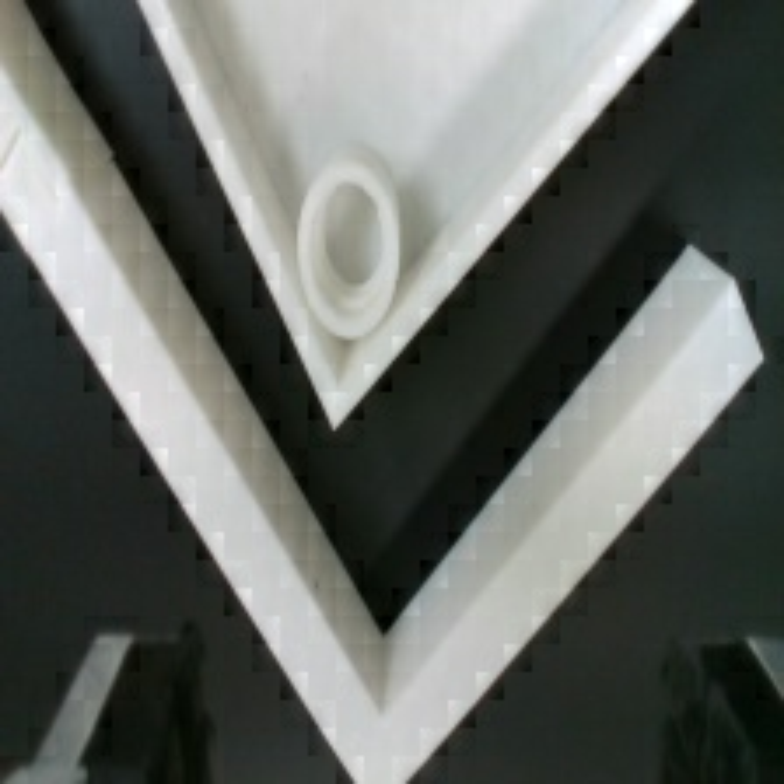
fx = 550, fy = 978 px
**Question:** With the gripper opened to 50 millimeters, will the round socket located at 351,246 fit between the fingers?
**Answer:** yes

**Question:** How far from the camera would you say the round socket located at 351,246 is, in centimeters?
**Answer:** ~20 centimeters

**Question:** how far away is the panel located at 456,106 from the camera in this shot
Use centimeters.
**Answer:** ~19 centimeters

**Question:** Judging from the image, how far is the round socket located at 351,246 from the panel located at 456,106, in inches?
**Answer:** ~2 inches

